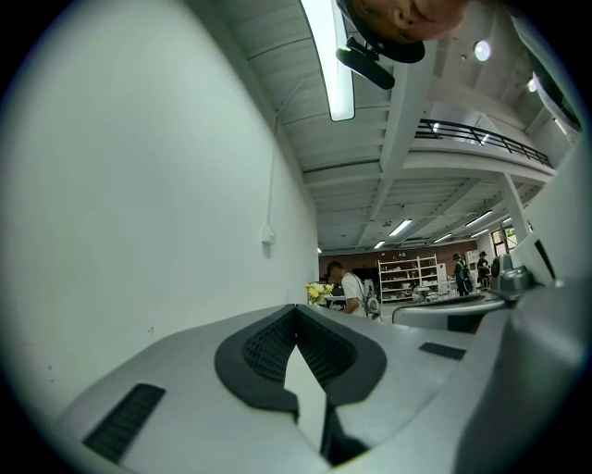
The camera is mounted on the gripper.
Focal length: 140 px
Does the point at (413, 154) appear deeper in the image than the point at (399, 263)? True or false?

False

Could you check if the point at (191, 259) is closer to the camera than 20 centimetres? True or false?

False

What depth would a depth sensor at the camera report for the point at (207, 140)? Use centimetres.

38.8 centimetres

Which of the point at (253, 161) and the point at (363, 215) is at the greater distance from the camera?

The point at (363, 215)

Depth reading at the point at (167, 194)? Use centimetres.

27.4 centimetres

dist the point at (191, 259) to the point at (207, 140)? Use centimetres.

40.6 centimetres

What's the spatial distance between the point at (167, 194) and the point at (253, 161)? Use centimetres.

51.5 centimetres

